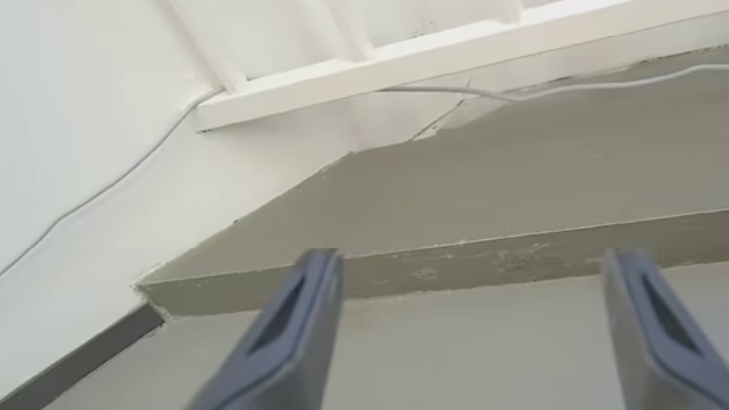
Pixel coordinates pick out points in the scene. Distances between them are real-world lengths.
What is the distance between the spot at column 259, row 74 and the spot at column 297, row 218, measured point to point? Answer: 199 mm
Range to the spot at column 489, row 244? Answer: 708 mm
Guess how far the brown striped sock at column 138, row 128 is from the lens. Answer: I can't find the brown striped sock in this picture.
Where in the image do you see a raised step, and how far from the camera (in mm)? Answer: column 530, row 250, 693 mm
